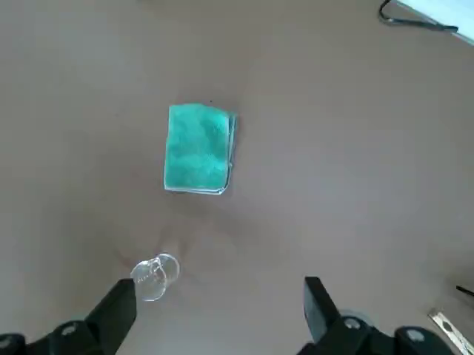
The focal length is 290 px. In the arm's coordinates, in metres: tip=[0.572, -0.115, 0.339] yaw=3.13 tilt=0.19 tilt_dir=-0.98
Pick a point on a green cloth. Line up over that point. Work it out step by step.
Green cloth: pixel (198, 149)
Where the gripper would land: (255, 219)
Gap right in the picture ≈ -0.095 m
Gap up in the picture ≈ 0.120 m
Picture right, in the arm's axes = (cos(yaw), sin(yaw)) = (cos(3.13), sin(3.13)) = (-1.000, 0.012)
Picture up, in the arm's axes = (-sin(yaw), cos(yaw)) = (-0.012, -1.000)
Move = gap right × picture right + gap up × picture up = -0.095 × (-1.000, 0.012) + 0.120 × (-0.012, -1.000) = (0.094, -0.121) m
Target = tip + move = (0.572, -0.115) + (0.094, -0.121) = (0.666, -0.236) m
Length of the move = √(0.094² + (-0.121)²) = 0.153 m
Lined up to begin with (within 0.02 m)? 0.153 ≥ 0.02, so no
